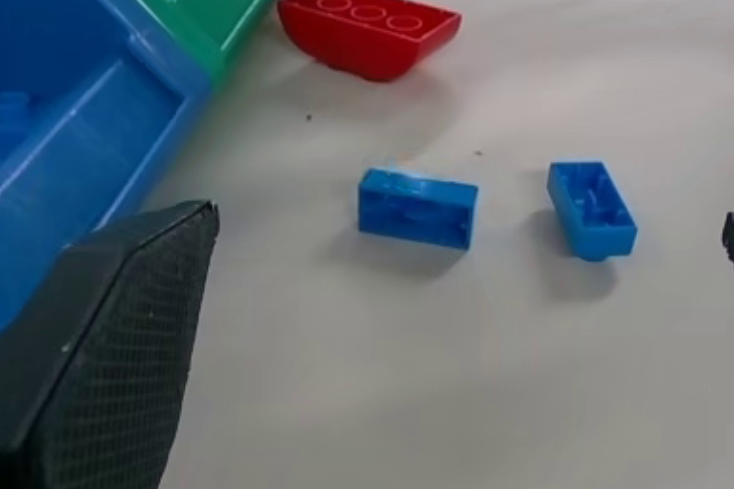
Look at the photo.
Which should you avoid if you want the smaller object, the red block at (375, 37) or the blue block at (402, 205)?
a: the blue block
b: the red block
b: the red block
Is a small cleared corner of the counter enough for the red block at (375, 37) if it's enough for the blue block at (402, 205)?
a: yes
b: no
b: no
